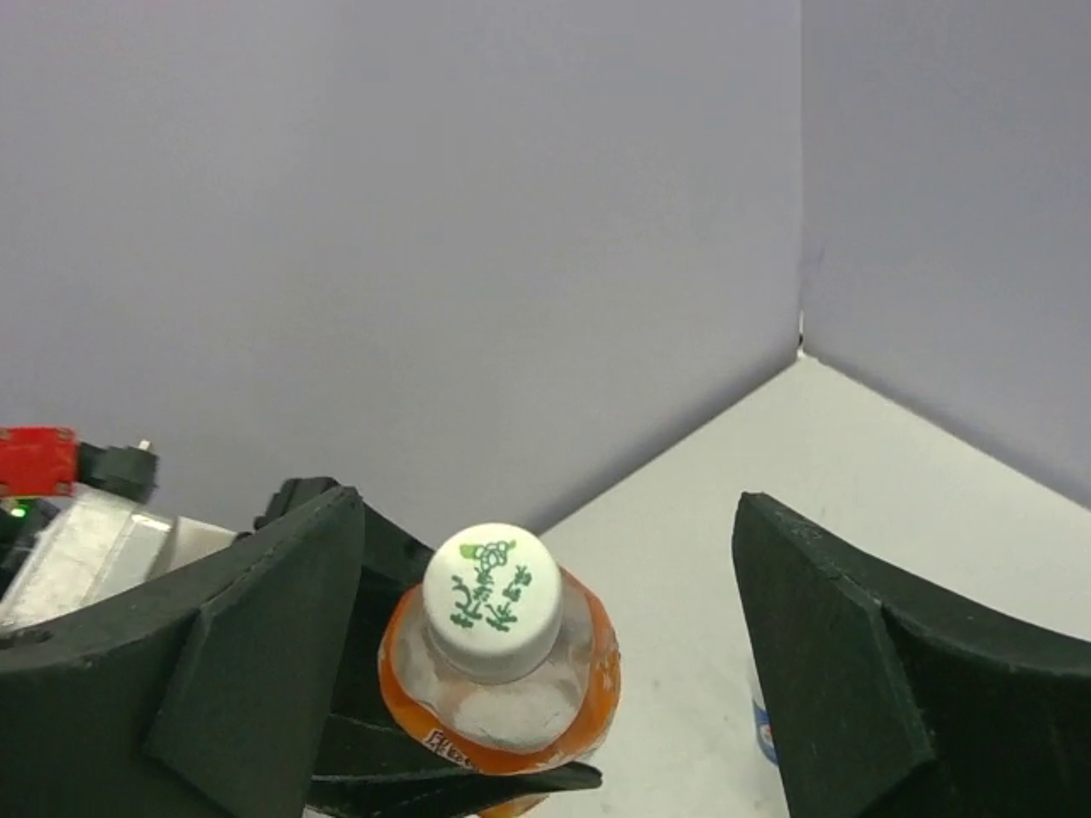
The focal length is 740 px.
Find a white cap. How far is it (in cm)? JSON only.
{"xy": [493, 575], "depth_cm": 15.9}
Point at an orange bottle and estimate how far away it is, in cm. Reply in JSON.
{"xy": [498, 646], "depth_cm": 15.4}
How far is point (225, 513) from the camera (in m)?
0.627
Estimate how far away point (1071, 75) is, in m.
0.561
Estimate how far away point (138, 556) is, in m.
0.184
